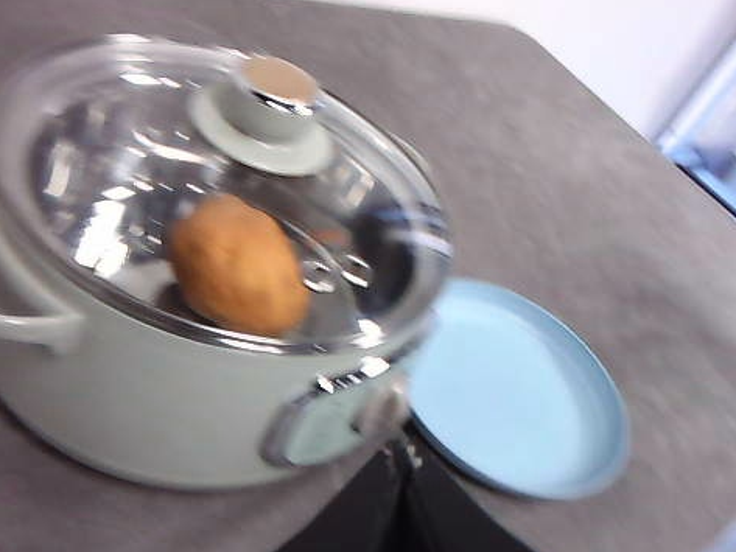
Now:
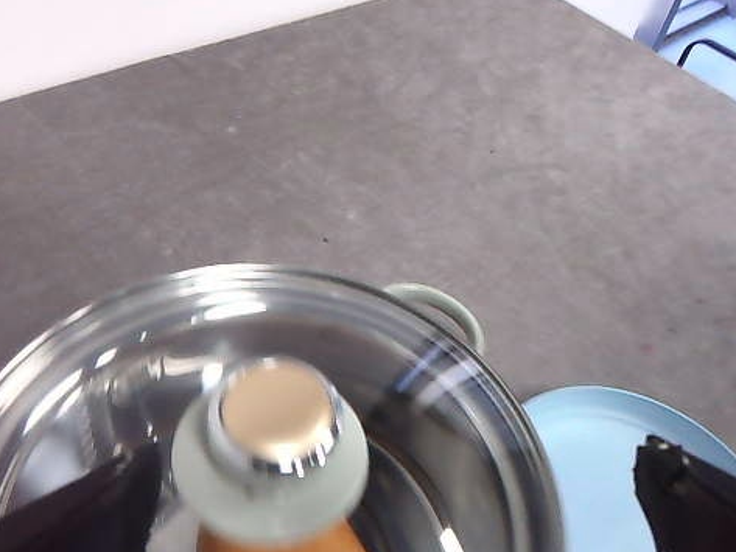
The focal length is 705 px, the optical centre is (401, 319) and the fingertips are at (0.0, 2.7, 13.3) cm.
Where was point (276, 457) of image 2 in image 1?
[270, 96]
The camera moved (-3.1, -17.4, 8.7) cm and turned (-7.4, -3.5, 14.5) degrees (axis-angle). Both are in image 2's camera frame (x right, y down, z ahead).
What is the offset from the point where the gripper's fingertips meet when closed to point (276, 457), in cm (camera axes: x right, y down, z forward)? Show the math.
Match in image 1: (270, 96)
Lens distortion: small
Corrected for the turn = (270, 96) rotated by (7.4, 3.5, -14.5) degrees = (244, 32)
Parallax in y = 32 - 457 = -425 px
Pixels from centre = 32 - 319 = -287 px
Depth = (focal length * move down - pixels from centre * move ahead) / parallax = (705 * (-17.4) - (-287) * 8.7) / (-425) = (-12267 - (-2496.9)) / (-425) = -9770.1 / (-425) = 23.0 cm
Right of the camera = (x - centre x) * depth / focal length = (276 - 401) * 23.0 / 705 = -4.1 cm
Down from the camera = (y - centre y) * depth / focal length = (457 - 319) * 23.0 / 705 = 4.5 cm
Offset = (right, down, depth) - fingertips = (-4.1, 4.5, 23.0) - (0.0, 2.7, 13.3) = (-4.1, 1.8, 9.7) cm
Would the fingertips close on that exact spot? no
